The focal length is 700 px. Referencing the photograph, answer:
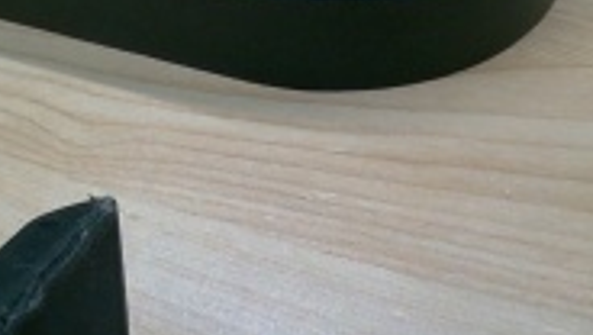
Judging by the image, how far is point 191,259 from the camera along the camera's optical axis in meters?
0.157

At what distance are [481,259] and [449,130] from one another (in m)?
0.041

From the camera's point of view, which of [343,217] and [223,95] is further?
[223,95]

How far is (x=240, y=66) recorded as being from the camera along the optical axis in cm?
19.3

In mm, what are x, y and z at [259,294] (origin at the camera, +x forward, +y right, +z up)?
(150, -8, -28)

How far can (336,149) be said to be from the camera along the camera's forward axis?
0.585ft

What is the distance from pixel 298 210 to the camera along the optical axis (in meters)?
0.165

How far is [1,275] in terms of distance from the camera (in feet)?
0.247

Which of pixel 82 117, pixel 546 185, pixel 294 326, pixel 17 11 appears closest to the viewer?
pixel 294 326

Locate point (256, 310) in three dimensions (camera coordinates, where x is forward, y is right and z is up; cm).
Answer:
(14.8, -0.8, -3.1)

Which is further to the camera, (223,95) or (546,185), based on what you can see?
(223,95)

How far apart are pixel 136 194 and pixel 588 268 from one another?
0.106m

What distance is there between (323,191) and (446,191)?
2.9 cm

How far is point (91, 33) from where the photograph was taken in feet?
0.681

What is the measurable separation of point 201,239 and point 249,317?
0.078 feet

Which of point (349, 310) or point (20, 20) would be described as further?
point (20, 20)

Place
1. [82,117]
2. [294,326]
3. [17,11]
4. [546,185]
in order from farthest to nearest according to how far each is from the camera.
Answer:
[17,11], [82,117], [546,185], [294,326]

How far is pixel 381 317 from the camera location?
145 mm

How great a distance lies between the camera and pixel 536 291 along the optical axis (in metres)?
0.148

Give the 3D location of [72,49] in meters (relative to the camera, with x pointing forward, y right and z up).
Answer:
(0.209, -0.065, 0.034)

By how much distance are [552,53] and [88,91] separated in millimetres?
131

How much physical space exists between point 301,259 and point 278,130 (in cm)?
4.1

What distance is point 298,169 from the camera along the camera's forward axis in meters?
0.174
